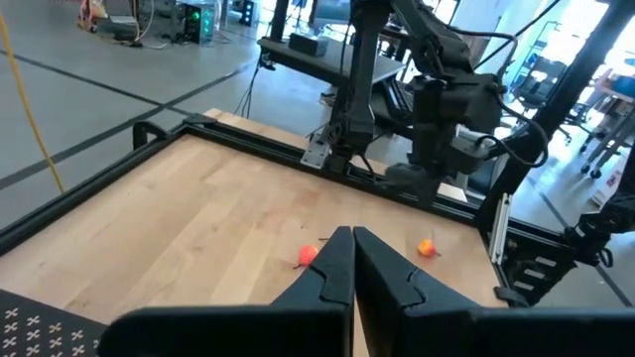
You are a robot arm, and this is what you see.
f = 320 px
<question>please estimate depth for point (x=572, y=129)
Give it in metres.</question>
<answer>Around 4.50 metres</answer>
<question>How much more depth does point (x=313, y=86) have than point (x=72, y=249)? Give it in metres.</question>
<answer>Around 3.85 metres</answer>
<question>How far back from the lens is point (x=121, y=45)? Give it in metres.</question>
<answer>Around 3.79 metres</answer>
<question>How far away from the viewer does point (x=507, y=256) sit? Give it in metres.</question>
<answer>Around 0.76 metres</answer>
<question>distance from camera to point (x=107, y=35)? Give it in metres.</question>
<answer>Around 3.97 metres</answer>
